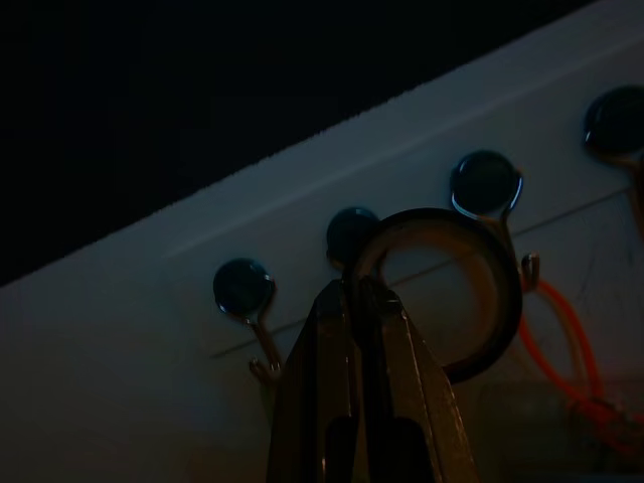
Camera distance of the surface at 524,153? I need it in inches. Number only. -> 4.9
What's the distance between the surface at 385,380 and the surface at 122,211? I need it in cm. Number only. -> 11.8
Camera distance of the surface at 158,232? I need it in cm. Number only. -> 14.1
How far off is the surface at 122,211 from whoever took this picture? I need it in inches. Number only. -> 5.8
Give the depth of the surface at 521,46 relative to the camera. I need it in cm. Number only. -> 12.4
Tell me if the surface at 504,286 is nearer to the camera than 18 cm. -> Yep.
